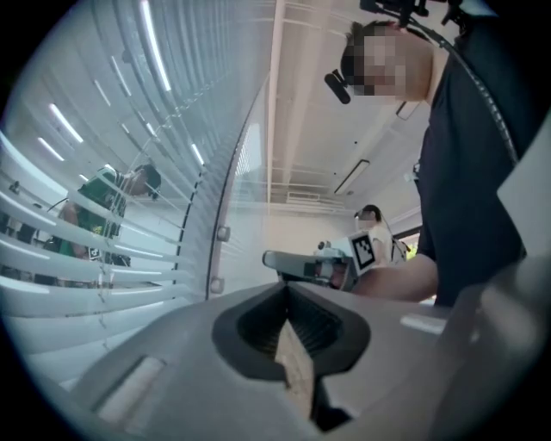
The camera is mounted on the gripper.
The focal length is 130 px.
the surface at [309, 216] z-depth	395.0 cm.
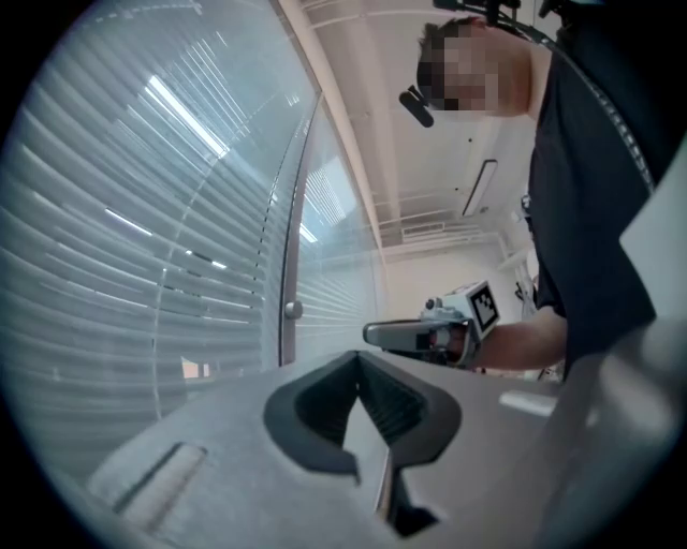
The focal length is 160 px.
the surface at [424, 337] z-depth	17.5 cm.
